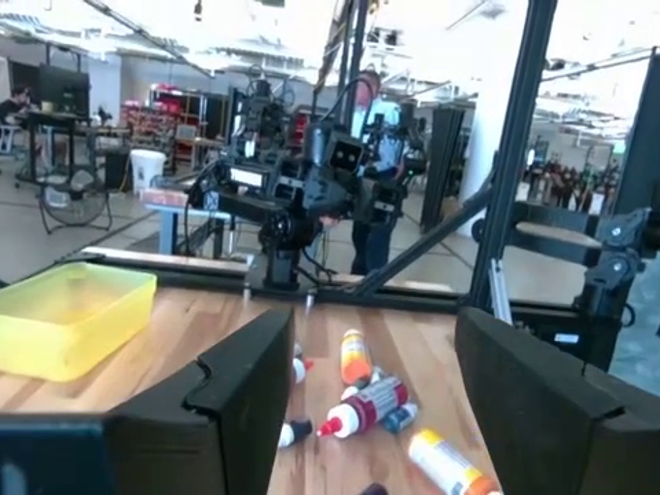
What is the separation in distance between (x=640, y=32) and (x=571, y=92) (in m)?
0.685

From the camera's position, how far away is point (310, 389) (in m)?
0.511

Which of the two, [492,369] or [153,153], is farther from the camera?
[153,153]

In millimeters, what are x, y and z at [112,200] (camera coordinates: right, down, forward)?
(-2558, -557, 5288)

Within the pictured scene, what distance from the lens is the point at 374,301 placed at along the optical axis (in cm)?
79.7

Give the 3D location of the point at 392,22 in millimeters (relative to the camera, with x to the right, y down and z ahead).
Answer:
(642, -2304, 4548)

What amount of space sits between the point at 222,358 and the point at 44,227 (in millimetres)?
4682

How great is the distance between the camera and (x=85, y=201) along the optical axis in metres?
4.726

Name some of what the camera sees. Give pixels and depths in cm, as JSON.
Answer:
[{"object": "bottles", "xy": [367, 399], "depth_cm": 44.5}]

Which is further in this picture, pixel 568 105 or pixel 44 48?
pixel 44 48

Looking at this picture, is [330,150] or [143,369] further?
[330,150]

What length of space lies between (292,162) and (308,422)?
1.154 feet

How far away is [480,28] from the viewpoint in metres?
4.422

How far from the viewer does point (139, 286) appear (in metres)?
0.620

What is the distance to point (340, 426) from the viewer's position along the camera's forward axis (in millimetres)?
418

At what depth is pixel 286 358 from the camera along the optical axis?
9.4cm

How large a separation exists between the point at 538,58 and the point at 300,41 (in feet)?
14.892

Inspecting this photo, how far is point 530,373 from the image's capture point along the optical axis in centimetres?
7.3
